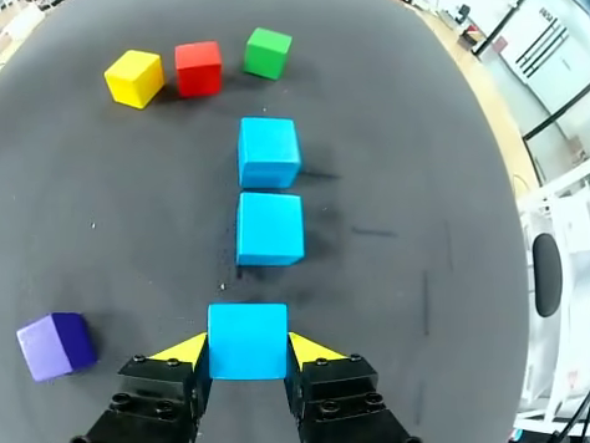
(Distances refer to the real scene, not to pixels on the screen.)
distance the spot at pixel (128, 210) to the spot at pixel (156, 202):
18 millimeters
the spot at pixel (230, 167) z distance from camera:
156 millimeters
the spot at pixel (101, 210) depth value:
125 millimeters
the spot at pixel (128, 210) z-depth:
130 millimeters
